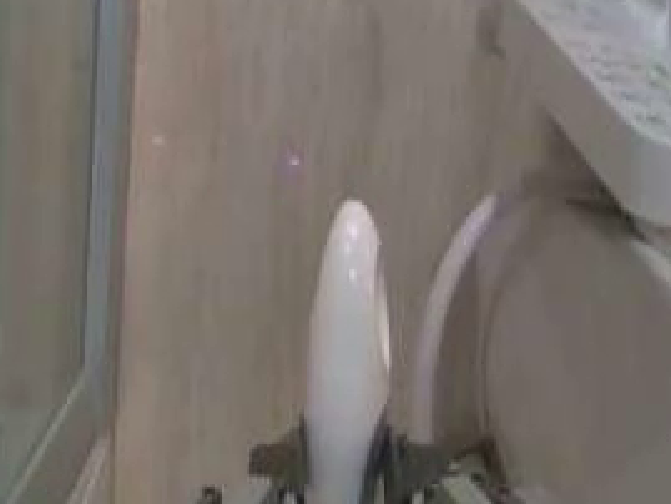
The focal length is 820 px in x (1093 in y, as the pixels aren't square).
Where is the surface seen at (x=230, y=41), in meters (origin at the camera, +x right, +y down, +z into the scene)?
(-0.097, -0.146, 0.743)

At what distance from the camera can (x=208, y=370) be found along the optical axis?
78.6cm

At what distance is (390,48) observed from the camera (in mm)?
748

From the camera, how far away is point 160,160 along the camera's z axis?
29.82 inches

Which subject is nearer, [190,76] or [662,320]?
[662,320]

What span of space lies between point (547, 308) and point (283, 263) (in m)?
0.31

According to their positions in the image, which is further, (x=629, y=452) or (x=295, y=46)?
(x=295, y=46)

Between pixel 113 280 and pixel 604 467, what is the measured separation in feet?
1.55

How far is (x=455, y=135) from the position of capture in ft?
2.49

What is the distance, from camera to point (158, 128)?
2.472ft

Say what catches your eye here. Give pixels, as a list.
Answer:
- brush [350, 355]

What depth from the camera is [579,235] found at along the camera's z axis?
0.51 metres

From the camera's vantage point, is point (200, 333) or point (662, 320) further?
point (200, 333)

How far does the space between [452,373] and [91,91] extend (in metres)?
0.37

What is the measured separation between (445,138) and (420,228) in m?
0.07

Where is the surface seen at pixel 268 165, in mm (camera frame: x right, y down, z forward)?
(-64, -61, 761)

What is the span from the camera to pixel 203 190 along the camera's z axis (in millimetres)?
762

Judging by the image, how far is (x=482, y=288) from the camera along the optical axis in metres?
0.58
